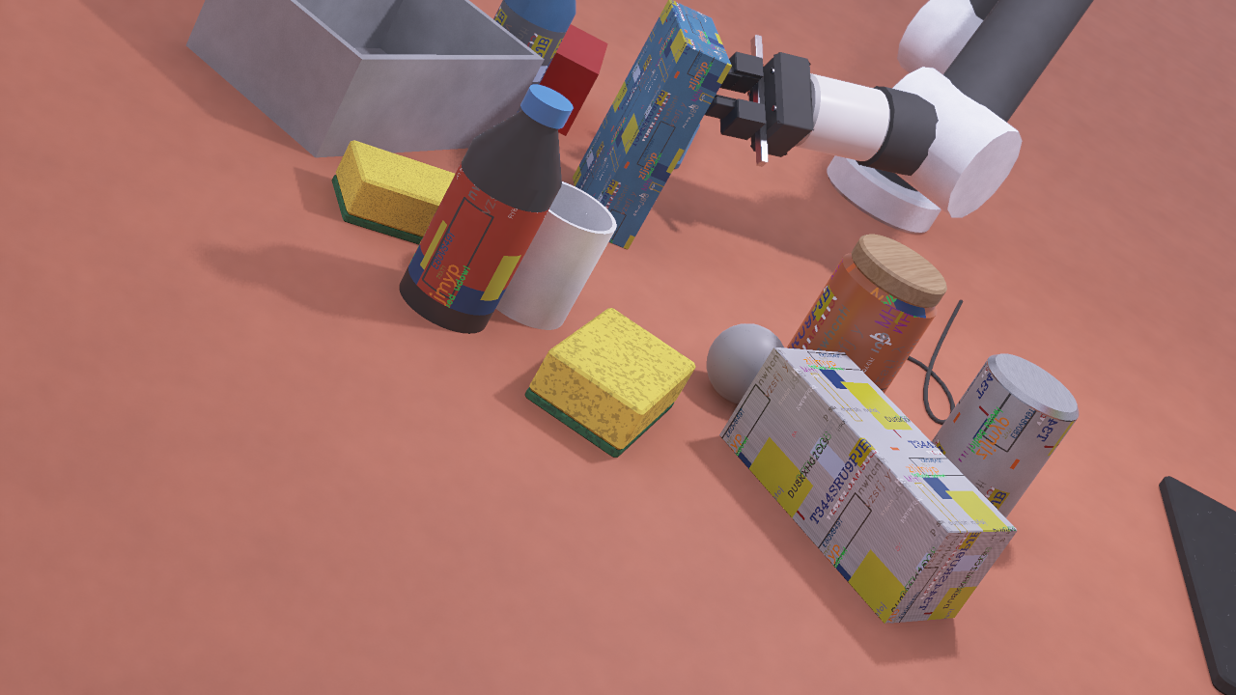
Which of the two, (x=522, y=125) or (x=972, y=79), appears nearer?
(x=522, y=125)

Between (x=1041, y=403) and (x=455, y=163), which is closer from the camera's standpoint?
(x=1041, y=403)

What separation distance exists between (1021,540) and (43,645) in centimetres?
78.1

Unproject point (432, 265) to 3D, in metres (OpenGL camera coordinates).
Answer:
(-0.118, 0.052, -1.214)

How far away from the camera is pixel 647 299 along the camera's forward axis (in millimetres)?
1418

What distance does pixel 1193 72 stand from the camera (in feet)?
11.102

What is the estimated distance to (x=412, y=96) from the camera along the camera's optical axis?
1.389m

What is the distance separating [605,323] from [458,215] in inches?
5.03

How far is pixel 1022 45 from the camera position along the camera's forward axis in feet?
5.360

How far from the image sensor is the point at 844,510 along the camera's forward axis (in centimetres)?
120.7

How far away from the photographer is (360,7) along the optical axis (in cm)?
151.9

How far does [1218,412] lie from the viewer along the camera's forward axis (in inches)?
72.74

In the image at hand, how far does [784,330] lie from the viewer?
1496mm

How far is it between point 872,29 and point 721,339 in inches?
49.54

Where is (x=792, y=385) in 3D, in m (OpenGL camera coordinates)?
(0.113, -0.025, -1.243)

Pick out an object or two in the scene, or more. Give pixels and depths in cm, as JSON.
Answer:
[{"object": "bottle", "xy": [489, 216], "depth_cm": 119.0}, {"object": "box", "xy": [866, 486], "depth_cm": 119.6}]

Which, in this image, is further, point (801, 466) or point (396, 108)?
point (396, 108)

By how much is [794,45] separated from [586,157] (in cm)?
76.0
